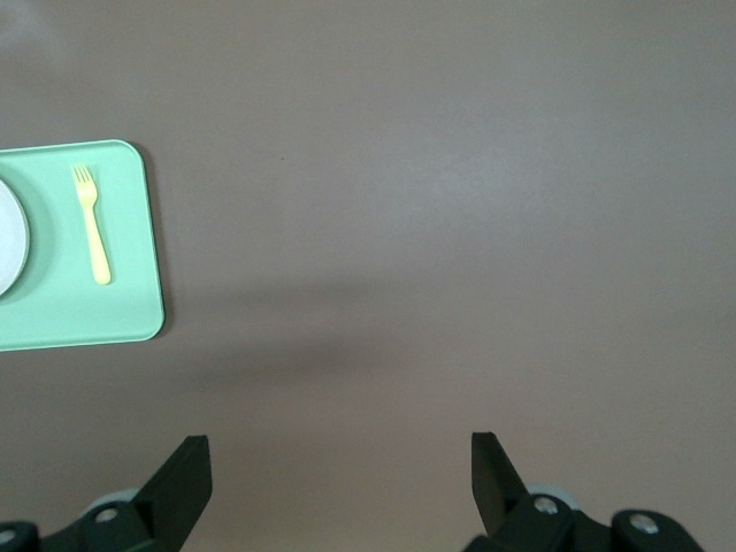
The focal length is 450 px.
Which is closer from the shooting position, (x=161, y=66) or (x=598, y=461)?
(x=161, y=66)

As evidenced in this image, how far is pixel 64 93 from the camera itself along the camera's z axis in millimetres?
569

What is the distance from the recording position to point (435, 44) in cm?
54.3

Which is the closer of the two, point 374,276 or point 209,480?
point 209,480

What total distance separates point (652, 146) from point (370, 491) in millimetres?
583

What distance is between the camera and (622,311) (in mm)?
574

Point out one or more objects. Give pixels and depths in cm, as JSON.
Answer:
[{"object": "fork", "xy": [92, 224], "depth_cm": 58.4}]

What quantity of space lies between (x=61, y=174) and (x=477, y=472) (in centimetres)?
65.2

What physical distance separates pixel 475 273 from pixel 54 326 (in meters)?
0.57

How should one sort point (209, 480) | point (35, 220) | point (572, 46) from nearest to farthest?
1. point (209, 480)
2. point (572, 46)
3. point (35, 220)

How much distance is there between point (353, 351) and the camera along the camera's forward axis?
0.59 m

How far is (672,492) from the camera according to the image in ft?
1.97

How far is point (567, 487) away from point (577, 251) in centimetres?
32.4

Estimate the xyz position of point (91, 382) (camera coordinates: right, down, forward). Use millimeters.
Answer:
(-391, 146, 617)

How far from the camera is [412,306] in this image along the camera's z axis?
58.5cm

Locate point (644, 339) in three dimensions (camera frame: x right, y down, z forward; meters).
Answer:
(0.358, 0.081, 0.577)

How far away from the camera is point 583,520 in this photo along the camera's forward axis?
10.4cm

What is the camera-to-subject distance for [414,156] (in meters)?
0.56
